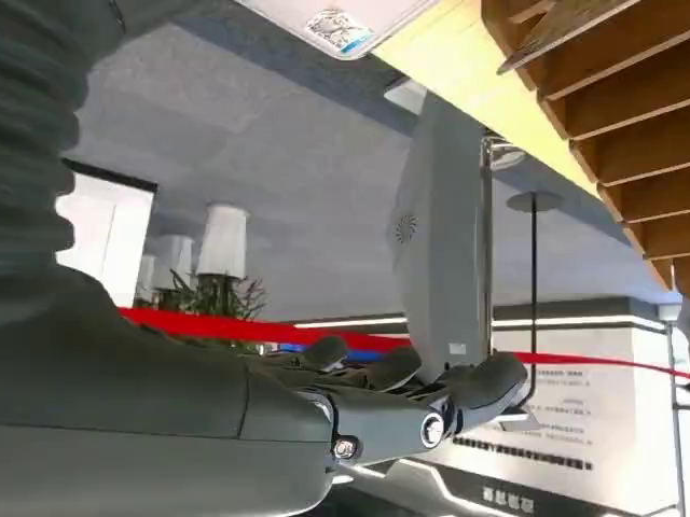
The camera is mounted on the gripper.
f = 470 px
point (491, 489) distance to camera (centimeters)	567
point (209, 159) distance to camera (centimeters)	238
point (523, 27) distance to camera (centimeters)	15
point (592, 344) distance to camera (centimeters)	501
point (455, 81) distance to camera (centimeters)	30
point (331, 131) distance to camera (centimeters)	198
